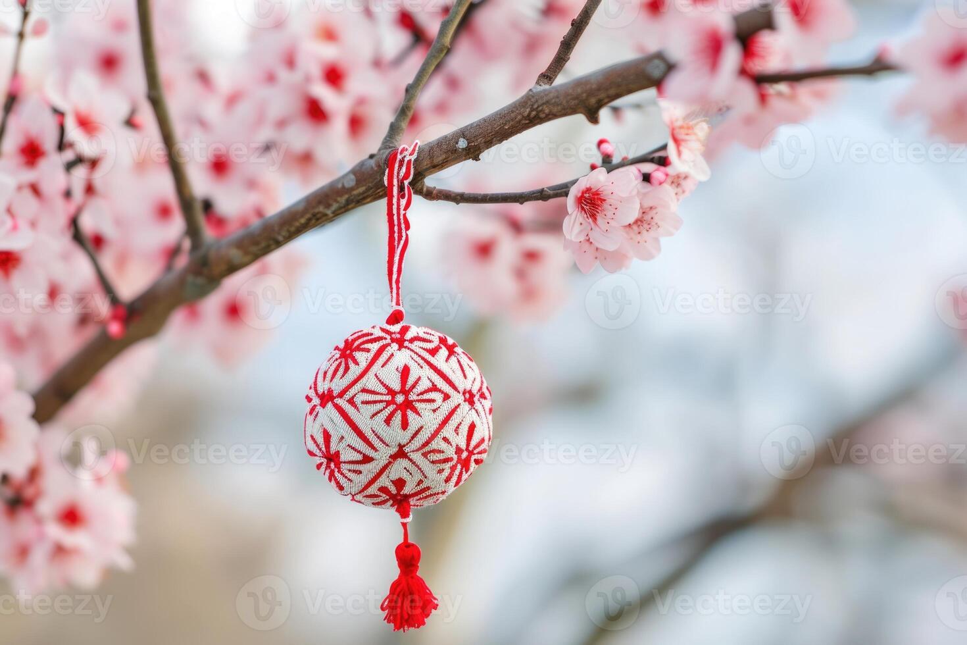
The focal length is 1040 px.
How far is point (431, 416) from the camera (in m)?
0.336
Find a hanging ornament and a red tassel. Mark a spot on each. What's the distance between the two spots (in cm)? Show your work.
Hanging ornament: at (400, 412), depth ≈ 33.4 cm
Red tassel: at (408, 591), depth ≈ 35.2 cm
Gap across the image ≈ 6.2 cm
Depth gap = 35.2 - 33.4 = 1.8 cm
Total distance = √(gap across the image² + depth gap²) = √(6.2² + 1.8²) = 6.5 cm
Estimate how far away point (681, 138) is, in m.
0.332
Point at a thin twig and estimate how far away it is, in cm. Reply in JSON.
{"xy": [525, 195], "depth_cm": 31.9}
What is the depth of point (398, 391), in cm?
33.5
